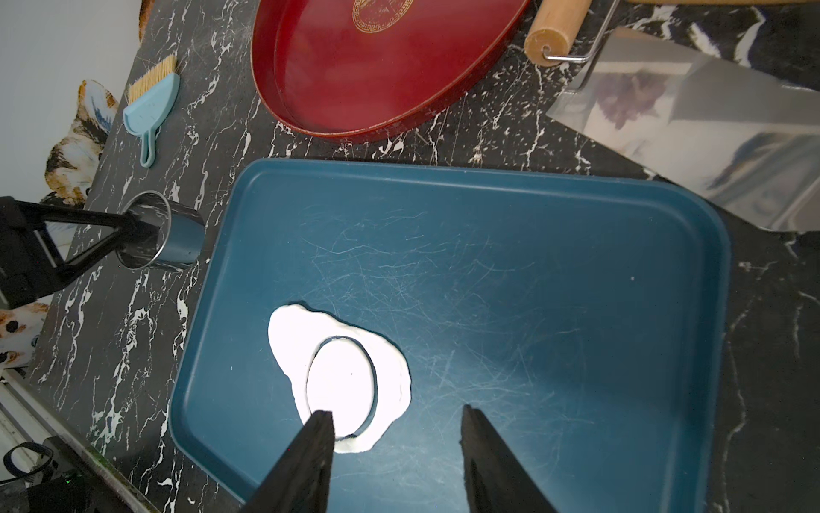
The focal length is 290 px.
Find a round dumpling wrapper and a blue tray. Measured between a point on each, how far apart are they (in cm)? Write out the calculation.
Round dumpling wrapper: pixel (340, 382), depth ≈ 21.6 cm
Blue tray: pixel (532, 267), depth ≈ 18.4 cm
Difference across the image ≈ 15.3 cm
Depth difference = 21.6 − 18.4 = 3.2 cm
Straight-line distance = √(difference across the image² + depth difference²) = √(15.3² + 3.2²) = 15.6 cm
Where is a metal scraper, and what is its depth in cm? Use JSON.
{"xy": [692, 124], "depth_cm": 17.0}
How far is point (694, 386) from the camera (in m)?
0.144
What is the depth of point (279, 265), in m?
0.269
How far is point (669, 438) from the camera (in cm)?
14.5
